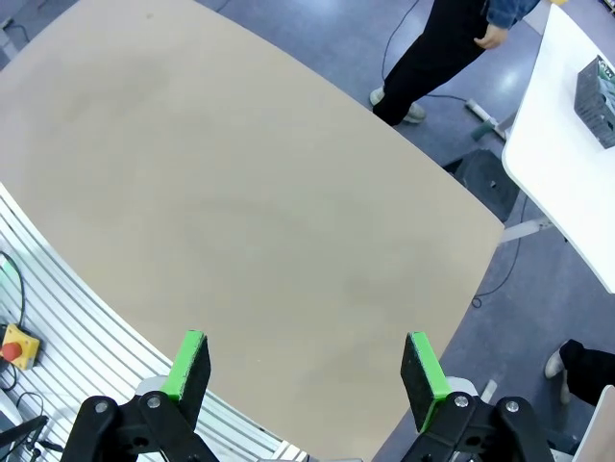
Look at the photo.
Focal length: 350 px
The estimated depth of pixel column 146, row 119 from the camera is 58.9 centimetres.
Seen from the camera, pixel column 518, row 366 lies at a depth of 157.0 centimetres.
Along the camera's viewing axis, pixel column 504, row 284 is 165.0 centimetres out.
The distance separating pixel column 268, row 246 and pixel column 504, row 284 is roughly 155.5 centimetres.
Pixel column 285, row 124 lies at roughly 63.6 centimetres from the camera.
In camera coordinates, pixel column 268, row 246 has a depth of 58.1 centimetres.
